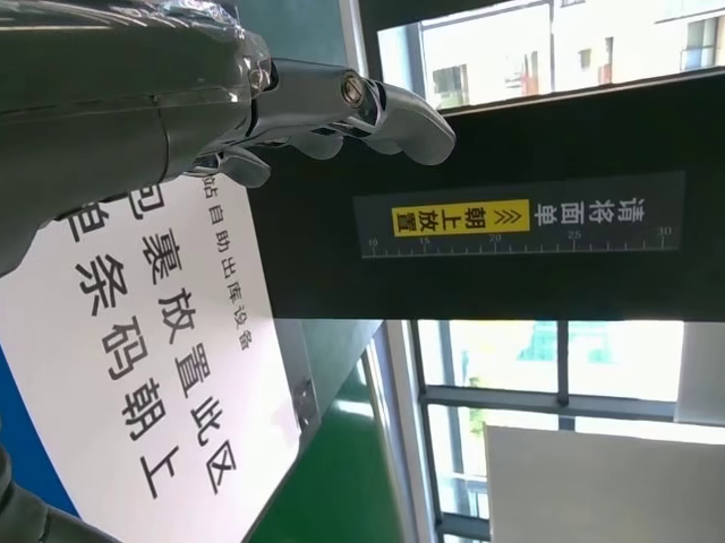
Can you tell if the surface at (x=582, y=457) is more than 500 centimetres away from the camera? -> No.
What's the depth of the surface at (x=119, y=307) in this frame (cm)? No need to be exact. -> 27 centimetres.
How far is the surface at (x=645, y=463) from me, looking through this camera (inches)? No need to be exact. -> 103 inches.
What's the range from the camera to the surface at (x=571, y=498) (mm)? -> 2757 millimetres.
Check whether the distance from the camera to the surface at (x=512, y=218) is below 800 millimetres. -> Yes.
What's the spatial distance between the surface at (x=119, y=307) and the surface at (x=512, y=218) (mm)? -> 259 millimetres.
